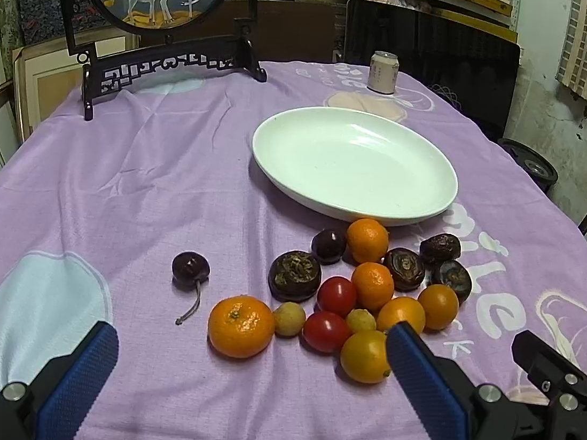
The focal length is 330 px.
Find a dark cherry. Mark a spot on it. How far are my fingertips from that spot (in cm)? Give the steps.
Where the fingertips would meet: at (249, 315), depth ≈ 13.1 cm
Dark cherry: at (328, 245), depth ≈ 27.3 cm
Forward = object depth − fingertip depth = 27.3 − 13.1 = 14.2 cm
Right of the fingertips ≈ 6.7 cm
Down from the fingertips ≈ -2.1 cm
Straight-line distance = √(forward² + right² + down²) = √(14.2² + 6.7² + (-2.1)²) = 15.8 cm
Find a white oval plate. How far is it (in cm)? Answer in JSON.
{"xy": [349, 164], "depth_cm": 39.7}
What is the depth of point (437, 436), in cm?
6.4
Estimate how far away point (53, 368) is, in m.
0.07
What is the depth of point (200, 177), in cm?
37.6
